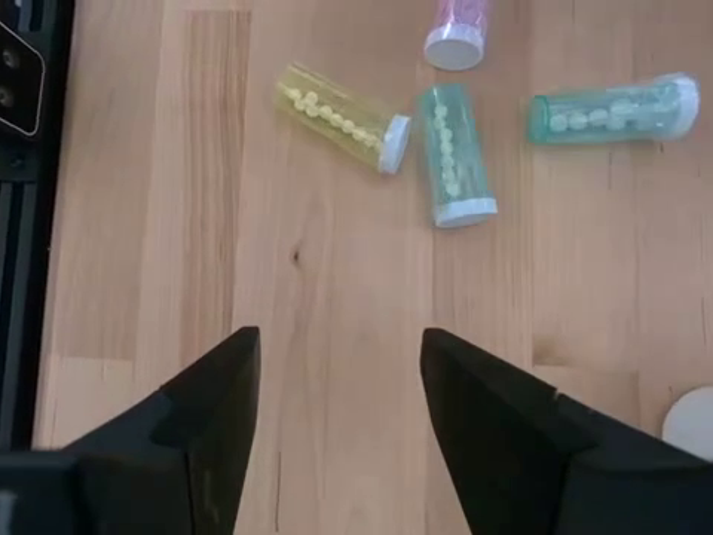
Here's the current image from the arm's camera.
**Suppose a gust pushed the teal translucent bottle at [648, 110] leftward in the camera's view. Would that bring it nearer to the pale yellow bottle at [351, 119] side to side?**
yes

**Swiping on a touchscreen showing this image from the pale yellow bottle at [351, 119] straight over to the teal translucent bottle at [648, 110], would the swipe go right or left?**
right

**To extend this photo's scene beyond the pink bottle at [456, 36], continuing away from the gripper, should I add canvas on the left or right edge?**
right

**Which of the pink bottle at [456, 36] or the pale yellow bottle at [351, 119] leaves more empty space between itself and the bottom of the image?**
the pink bottle

